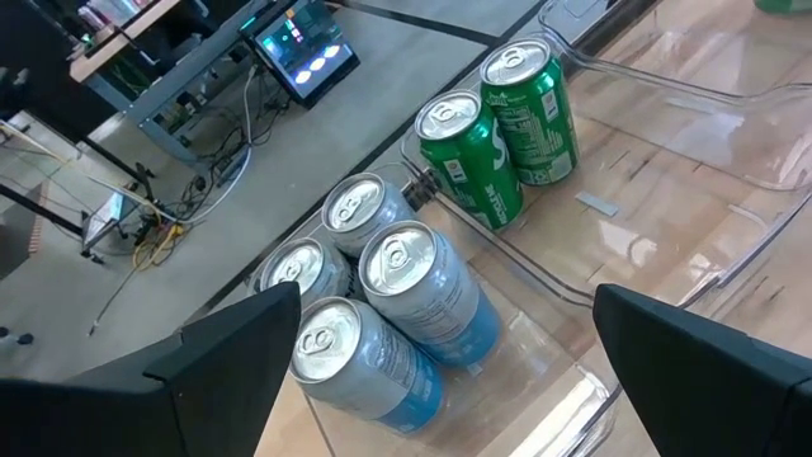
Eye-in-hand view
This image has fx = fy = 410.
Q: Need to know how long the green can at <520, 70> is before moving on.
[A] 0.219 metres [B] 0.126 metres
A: B
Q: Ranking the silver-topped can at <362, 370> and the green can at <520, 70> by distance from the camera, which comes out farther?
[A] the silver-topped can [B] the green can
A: B
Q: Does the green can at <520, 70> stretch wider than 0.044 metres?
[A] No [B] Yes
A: B
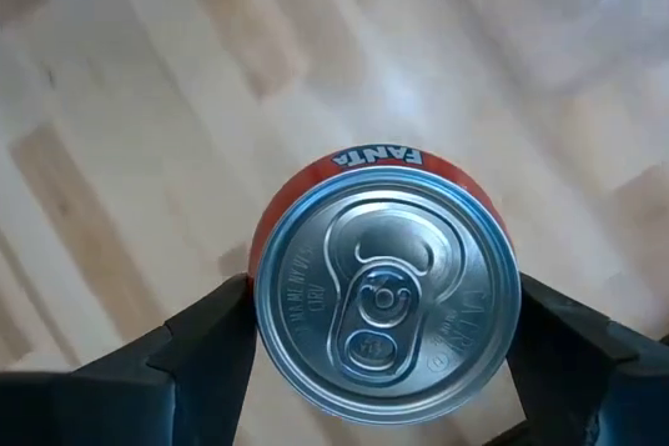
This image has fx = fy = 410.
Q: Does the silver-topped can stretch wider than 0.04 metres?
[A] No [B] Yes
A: B
